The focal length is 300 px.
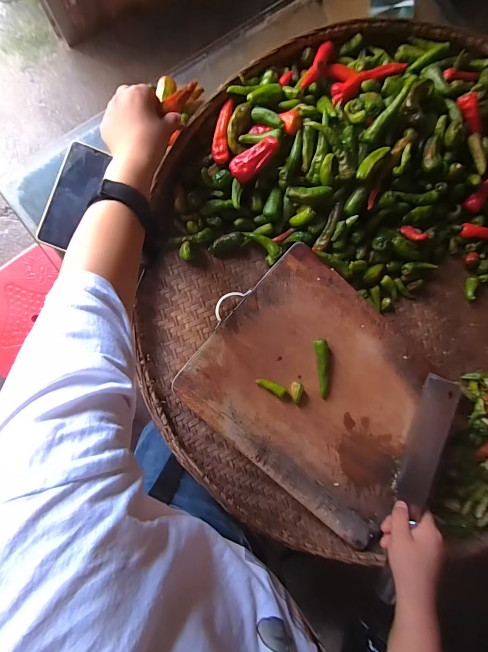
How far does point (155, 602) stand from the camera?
14.6 cm

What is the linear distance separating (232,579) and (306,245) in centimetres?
39.1

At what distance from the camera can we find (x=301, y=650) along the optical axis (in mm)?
229

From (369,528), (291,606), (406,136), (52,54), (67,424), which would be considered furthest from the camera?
(52,54)

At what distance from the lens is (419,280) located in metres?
0.470

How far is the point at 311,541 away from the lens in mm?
457

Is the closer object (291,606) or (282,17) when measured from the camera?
(291,606)

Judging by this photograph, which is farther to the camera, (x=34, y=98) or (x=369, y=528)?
(x=34, y=98)

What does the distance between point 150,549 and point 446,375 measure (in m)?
0.519

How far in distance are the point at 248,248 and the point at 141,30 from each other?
1323 mm

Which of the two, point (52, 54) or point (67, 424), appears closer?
point (67, 424)

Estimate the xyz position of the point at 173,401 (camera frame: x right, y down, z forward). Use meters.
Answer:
(-0.106, 0.112, 0.453)

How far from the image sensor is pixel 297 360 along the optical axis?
457 millimetres

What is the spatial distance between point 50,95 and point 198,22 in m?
0.664

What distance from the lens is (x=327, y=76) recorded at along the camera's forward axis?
44.8 cm

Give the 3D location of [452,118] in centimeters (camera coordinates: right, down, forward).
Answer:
(29.8, -29.6, 43.3)

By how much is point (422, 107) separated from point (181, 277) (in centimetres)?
41.0

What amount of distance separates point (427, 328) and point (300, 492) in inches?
13.02

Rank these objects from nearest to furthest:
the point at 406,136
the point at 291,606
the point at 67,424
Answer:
the point at 67,424 → the point at 291,606 → the point at 406,136

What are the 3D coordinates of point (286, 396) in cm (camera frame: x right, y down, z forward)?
(6.4, 10.6, 45.3)

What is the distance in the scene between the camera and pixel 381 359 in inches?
18.14

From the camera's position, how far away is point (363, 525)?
1.505 ft

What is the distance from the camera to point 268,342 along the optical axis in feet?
1.472
